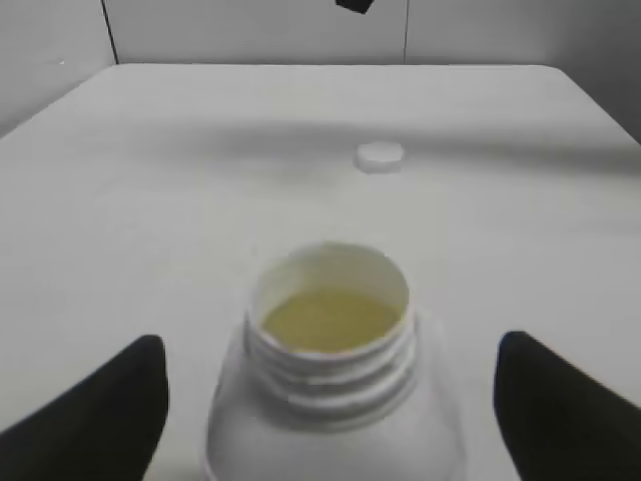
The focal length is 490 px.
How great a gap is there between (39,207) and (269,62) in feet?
1.21

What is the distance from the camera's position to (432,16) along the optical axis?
22.68 inches

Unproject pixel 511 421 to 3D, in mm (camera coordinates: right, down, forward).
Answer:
(37, 38, 97)

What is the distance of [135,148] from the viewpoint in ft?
1.31

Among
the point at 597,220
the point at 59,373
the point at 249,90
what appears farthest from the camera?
the point at 249,90

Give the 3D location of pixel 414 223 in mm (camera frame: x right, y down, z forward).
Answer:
(61, -2, 331)

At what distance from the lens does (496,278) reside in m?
0.29

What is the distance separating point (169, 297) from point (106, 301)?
0.109 ft

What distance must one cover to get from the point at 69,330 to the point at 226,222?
11.3cm

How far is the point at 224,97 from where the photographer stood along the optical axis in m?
0.49

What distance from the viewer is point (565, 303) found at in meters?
0.27

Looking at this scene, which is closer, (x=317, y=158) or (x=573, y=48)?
(x=317, y=158)

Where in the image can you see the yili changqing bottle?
(337, 401)

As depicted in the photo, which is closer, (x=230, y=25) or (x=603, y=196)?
(x=603, y=196)

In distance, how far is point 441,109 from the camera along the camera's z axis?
482 millimetres

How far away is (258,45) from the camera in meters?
0.61

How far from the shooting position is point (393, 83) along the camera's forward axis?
529 mm
